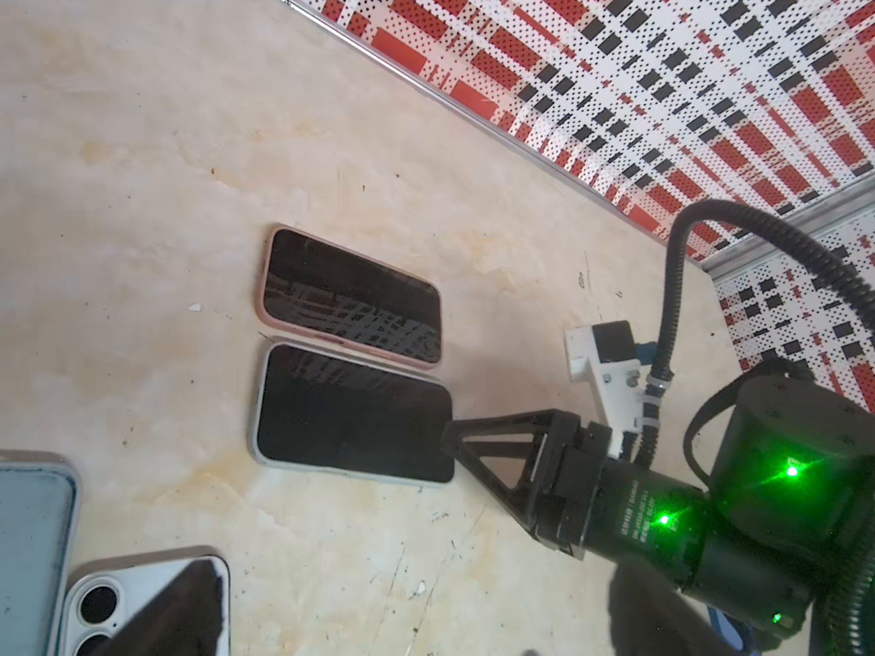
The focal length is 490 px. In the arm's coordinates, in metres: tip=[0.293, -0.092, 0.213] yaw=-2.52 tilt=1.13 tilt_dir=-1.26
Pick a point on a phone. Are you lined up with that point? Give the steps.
Phone: pixel (336, 296)
Spot straight below the gripper: (185, 627)
Gap right in the picture ≈ 0.057 m
Gap up in the picture ≈ 0.193 m
Picture right, in the arm's axes = (cos(yaw), sin(yaw)) = (cos(-2.52), sin(-2.52)) = (-0.813, -0.582)
Picture up, in the arm's axes = (-sin(yaw), cos(yaw)) = (0.582, -0.813)
Move = gap right × picture right + gap up × picture up = 0.057 × (-0.813, -0.582) + 0.193 × (0.582, -0.813) = (0.066, -0.190) m
New position = tip + move = (0.293, -0.092) + (0.066, -0.190) = (0.359, -0.282) m
Distance to move = √(0.066² + (-0.190)²) = 0.201 m
Lined up (within 0.02 m)? 0.201 ≥ 0.02, so no
